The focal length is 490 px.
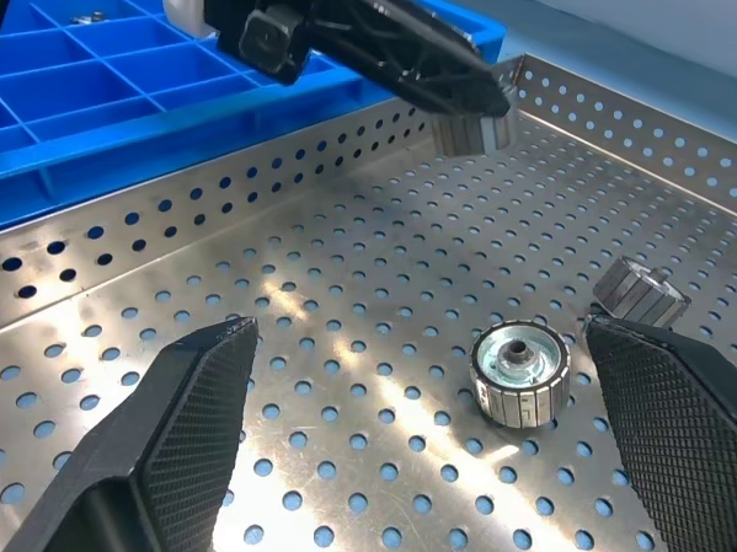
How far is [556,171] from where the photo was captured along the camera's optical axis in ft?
1.15

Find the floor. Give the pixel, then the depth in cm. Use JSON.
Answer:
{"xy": [348, 278], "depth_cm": 25.0}

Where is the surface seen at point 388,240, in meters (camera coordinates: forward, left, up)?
(0.274, -0.011, 0.020)

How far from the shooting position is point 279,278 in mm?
244

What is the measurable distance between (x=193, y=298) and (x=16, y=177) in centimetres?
8.4

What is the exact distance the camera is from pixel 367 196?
30.2 cm

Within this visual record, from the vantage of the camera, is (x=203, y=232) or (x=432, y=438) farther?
(x=203, y=232)

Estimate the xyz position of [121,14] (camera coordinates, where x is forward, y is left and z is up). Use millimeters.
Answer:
(387, 199, 211)

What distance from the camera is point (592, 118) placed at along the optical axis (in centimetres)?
37.7

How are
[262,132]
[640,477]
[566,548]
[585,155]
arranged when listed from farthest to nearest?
[585,155], [262,132], [566,548], [640,477]

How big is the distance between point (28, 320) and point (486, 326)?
20.7cm

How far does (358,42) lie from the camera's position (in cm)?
17.9

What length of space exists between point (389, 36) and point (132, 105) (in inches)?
6.55

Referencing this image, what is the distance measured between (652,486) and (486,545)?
10.5 centimetres

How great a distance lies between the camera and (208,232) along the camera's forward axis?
0.26 meters

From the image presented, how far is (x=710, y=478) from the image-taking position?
66 mm

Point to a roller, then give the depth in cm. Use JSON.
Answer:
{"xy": [519, 374], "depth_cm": 18.8}

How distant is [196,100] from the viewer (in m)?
0.29

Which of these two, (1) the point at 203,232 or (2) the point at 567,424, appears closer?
(2) the point at 567,424
